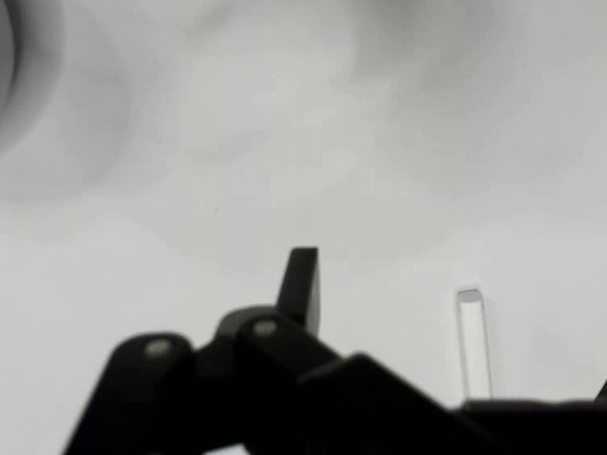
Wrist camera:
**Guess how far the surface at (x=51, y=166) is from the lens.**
38.5cm

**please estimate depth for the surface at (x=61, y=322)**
43.5cm

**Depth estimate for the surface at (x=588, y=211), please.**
36.9cm

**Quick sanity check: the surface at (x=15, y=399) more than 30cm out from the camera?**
yes

